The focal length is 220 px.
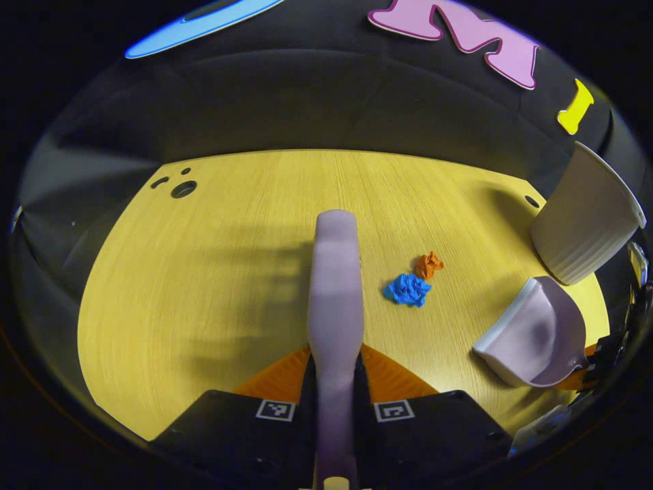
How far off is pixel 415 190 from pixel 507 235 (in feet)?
0.66

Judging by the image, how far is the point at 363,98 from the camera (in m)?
0.30

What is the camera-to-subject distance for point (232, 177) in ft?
1.16

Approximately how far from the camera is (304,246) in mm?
260

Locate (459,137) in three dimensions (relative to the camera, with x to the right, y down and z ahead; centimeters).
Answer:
(29.1, -27.2, 36.1)

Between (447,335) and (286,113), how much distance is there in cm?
45.7

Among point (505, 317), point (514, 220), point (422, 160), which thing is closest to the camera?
point (505, 317)

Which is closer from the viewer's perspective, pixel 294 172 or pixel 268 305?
pixel 268 305

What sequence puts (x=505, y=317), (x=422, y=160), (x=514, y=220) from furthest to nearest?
(x=422, y=160) > (x=514, y=220) > (x=505, y=317)

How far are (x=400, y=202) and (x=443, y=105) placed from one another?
0.26 metres

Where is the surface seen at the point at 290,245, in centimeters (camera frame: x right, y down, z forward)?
(-4.4, 0.0, 26.0)

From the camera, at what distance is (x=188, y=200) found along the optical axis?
0.31 meters

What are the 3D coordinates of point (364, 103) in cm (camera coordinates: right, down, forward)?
(6.6, -28.8, 31.0)

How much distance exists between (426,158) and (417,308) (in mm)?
407

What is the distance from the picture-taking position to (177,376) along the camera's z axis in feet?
0.47

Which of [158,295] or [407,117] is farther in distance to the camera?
[407,117]

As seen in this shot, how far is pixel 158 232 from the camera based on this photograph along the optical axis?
10.38 inches

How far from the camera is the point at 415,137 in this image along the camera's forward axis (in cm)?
37.8

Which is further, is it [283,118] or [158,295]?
[283,118]

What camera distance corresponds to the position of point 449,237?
0.933 ft

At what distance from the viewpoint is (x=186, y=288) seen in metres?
0.21

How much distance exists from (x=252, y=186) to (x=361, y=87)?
272 mm

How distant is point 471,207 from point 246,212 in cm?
38.5
